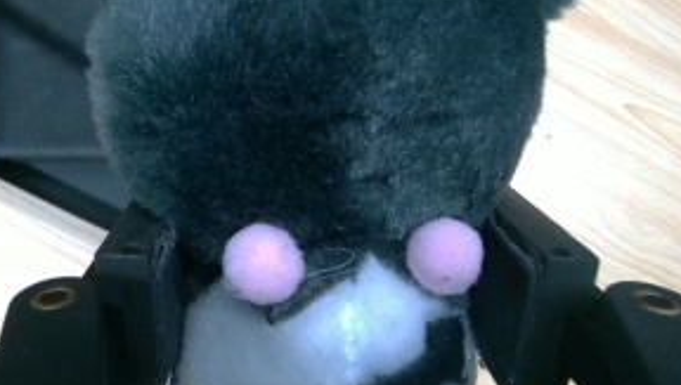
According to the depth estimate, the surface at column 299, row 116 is 6.0 cm from the camera.
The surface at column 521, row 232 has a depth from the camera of 7.9 cm.
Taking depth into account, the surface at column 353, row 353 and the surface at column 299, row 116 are 3.0 cm apart.
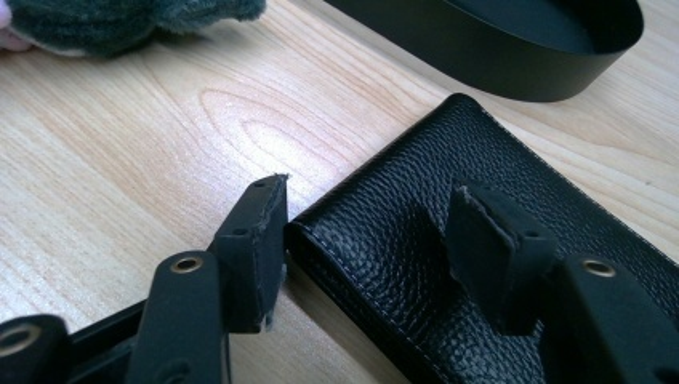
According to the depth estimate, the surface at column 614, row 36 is 19.9 cm from the camera.
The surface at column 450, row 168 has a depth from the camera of 11.1 cm.
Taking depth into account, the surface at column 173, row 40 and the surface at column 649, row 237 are 21.3 cm apart.
